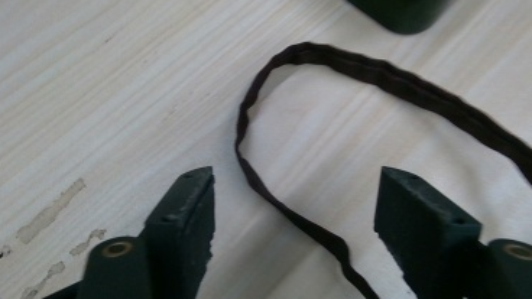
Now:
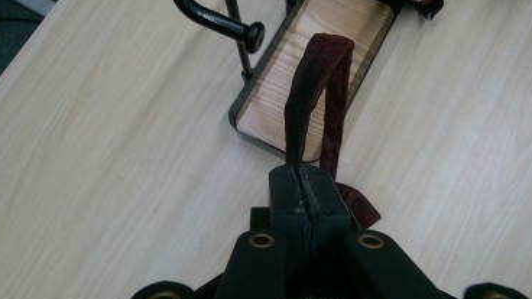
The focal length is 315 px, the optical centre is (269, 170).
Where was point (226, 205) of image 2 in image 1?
[235, 60]
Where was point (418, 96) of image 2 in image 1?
out of view
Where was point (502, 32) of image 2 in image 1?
out of view
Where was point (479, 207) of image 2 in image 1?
out of view
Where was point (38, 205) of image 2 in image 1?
out of view
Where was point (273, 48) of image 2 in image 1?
out of view
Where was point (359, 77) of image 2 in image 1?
out of view
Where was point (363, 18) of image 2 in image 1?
out of view
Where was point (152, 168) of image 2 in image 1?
out of view
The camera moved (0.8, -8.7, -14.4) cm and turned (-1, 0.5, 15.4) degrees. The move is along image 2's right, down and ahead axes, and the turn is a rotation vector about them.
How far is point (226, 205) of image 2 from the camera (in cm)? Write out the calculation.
Match in image 1: (235, 60)
Lens distortion: small
With the camera's turn undone = (235, 60) rotated by (1, -0.5, -15.4) degrees = (203, 67)
Shift in y = 67 - 205 = -138 px
Pixels from centre = 67 - 170 = -103 px
Depth = (focal length * move down - pixels from centre * move ahead) / shift = (315 * (-8.7) - (-103) * (-14.4)) / (-138) = (-2740.5 - 1483.2) / (-138) = -4223.7 / (-138) = 30.6 cm
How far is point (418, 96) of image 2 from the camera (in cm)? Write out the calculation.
Match in image 1: out of view, so can't triangulate
Estimated depth ~ 31.2 cm
